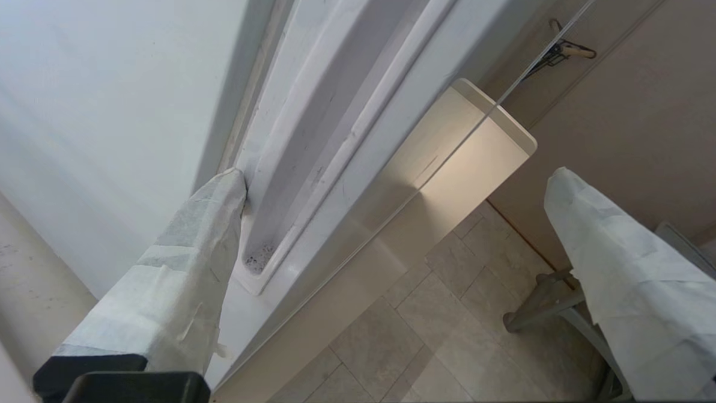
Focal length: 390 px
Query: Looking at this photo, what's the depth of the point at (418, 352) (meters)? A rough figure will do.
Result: 1.30 m
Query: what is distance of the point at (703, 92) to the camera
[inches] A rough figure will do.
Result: 47 in
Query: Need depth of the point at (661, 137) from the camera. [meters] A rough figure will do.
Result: 1.30 m
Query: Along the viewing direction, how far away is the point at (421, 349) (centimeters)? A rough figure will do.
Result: 131 cm
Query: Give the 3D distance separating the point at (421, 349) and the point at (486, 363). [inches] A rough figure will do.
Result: 12 in
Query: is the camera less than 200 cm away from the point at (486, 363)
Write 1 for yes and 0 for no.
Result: 1
